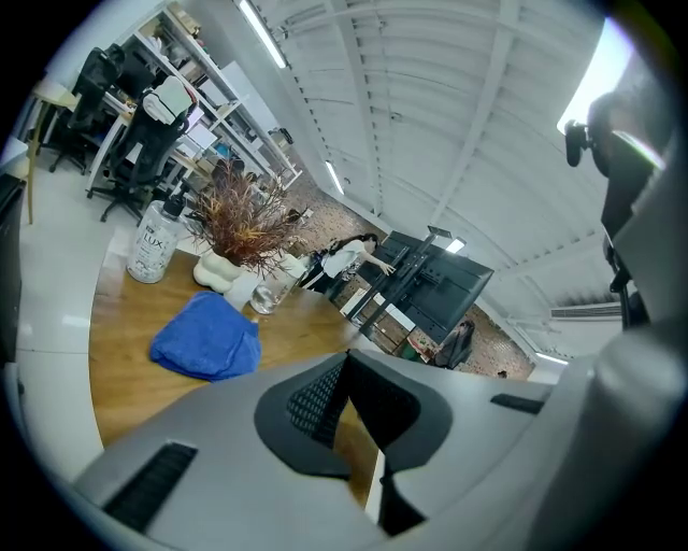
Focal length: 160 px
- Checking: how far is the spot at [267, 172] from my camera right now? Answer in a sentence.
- In this image, the depth of the spot at [267, 172] is roughly 240 cm.
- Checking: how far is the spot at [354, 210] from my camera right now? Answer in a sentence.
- In this image, the depth of the spot at [354, 210] is roughly 392 cm.
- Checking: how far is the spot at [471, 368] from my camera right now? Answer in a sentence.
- In this image, the depth of the spot at [471, 368] is roughly 279 cm.
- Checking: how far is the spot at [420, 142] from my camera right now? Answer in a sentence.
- In this image, the depth of the spot at [420, 142] is roughly 157 cm.
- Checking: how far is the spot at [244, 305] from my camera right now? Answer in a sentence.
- In this image, the depth of the spot at [244, 305] is roughly 34 cm.
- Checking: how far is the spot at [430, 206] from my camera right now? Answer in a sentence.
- In this image, the depth of the spot at [430, 206] is roughly 244 cm.
